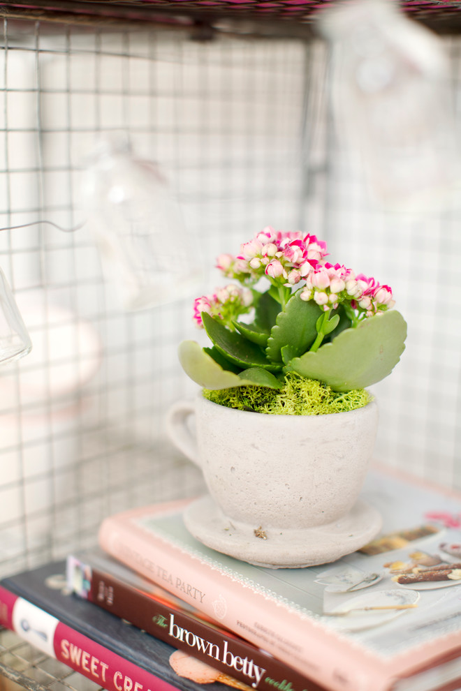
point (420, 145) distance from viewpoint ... 67.3cm
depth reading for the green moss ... 56.0cm
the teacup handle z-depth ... 64.5cm
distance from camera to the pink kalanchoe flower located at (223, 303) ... 59.9cm
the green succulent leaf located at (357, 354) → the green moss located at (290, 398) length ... 4.8cm
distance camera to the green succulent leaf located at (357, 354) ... 53.4cm
